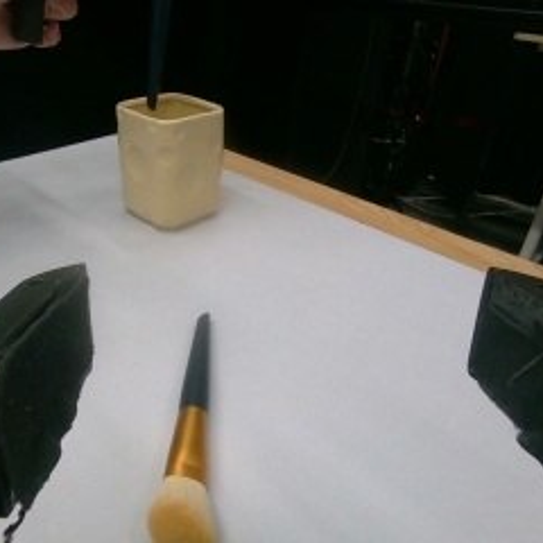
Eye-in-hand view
Depth-wise, of the cup at (x=170, y=136) and the makeup brush at (x=182, y=512), the nearer is the makeup brush.
The width across the cup at (x=170, y=136) works out to 0.094 metres.
The cup at (x=170, y=136) lies at a distance from the makeup brush at (x=182, y=512) of about 0.305 metres.
